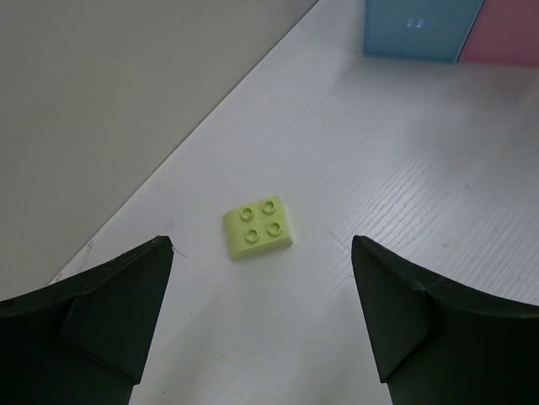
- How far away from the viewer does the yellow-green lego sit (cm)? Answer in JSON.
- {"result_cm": 22.3}
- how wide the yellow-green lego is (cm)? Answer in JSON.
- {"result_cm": 4.5}
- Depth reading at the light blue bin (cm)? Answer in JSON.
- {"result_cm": 23.8}
